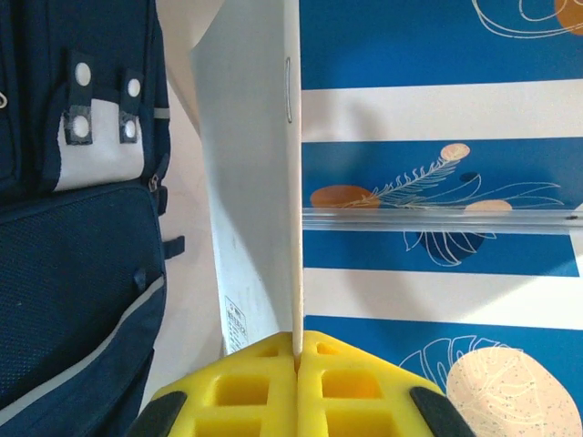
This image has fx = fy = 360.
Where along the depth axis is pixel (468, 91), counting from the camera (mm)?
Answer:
521 millimeters
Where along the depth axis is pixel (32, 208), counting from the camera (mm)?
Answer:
196 millimeters
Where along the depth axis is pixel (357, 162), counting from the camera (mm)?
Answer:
697 millimeters
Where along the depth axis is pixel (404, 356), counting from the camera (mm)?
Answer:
740 millimeters
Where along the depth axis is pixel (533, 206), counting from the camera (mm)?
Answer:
783 millimeters
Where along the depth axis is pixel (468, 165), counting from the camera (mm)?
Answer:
677 millimeters
